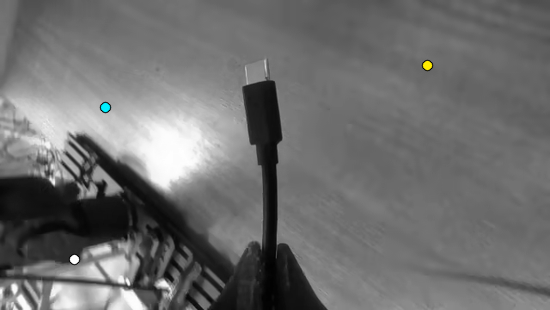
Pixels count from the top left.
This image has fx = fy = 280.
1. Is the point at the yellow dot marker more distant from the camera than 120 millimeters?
Yes.
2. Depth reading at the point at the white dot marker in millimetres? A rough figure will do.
296 millimeters.
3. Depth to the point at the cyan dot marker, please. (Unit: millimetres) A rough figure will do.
446 millimeters.
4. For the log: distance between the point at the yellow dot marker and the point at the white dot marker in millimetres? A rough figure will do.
396 millimeters.
